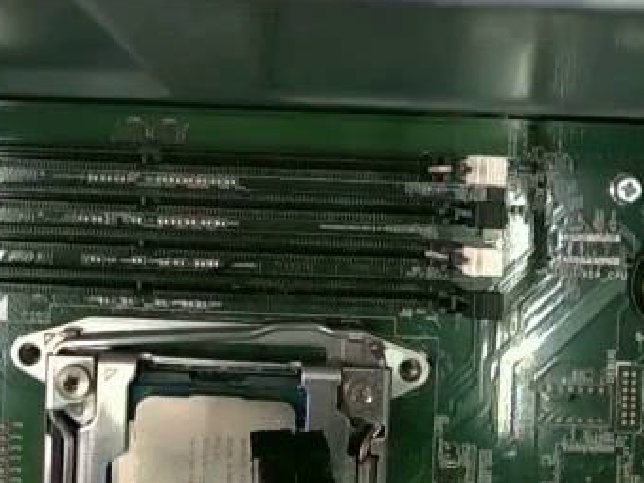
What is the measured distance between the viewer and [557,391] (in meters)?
0.197

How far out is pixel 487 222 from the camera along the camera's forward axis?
175 millimetres

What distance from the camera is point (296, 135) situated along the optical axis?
0.184m

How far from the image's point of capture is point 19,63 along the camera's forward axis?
0.151 m

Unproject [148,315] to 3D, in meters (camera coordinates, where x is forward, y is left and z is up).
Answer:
(0.184, 0.043, -0.018)

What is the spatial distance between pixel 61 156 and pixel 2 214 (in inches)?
0.81

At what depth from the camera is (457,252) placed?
7.08 inches

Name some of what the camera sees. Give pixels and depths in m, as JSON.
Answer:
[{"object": "cpu", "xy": [283, 446], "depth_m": 0.158}]

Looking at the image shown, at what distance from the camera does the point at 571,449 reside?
198 mm

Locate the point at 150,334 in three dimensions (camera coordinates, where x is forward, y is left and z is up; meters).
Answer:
(0.183, 0.042, -0.023)

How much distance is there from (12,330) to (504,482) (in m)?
0.128

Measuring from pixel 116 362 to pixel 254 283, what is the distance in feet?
0.126

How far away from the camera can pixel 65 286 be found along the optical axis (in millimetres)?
182

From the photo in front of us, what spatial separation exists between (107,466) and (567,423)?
113 mm

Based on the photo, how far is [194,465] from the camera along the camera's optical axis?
18.2 centimetres
